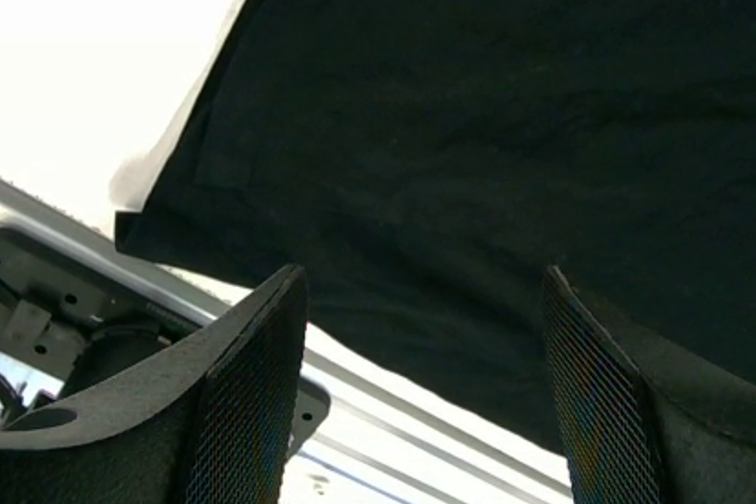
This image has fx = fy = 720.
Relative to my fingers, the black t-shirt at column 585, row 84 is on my right.
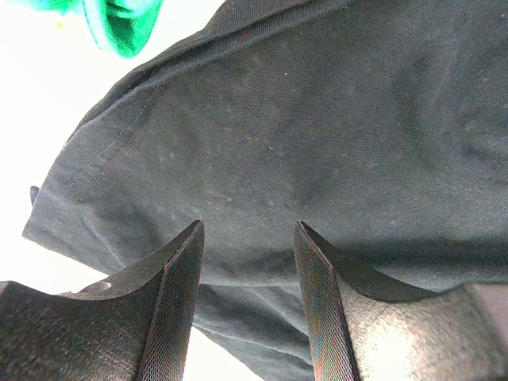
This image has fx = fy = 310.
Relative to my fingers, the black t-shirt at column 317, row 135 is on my right.
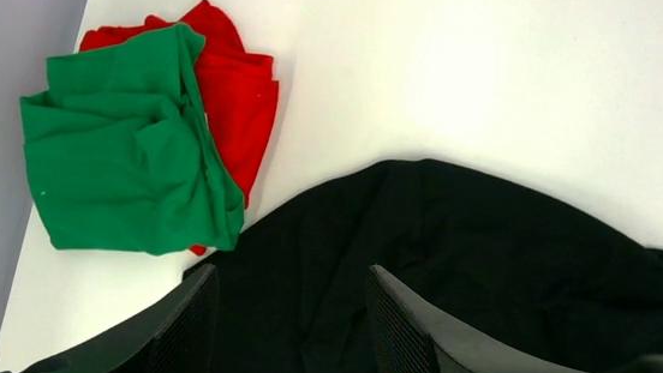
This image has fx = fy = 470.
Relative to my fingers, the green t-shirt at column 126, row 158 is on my left.
